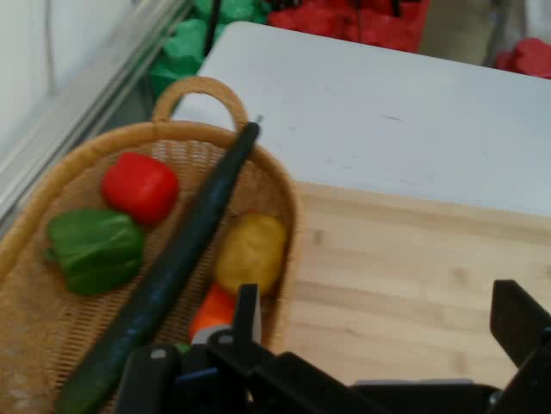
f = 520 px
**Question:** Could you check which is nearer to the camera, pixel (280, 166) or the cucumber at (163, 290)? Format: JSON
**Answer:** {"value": "cucumber at (163, 290)"}

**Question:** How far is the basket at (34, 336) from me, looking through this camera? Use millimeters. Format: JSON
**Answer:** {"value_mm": 472}

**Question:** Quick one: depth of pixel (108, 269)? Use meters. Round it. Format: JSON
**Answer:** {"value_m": 0.49}

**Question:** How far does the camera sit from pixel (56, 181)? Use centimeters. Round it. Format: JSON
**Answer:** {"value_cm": 52}

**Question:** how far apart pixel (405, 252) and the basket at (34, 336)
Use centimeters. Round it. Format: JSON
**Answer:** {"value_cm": 38}

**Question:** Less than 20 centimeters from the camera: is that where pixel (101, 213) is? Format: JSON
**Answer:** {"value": false}

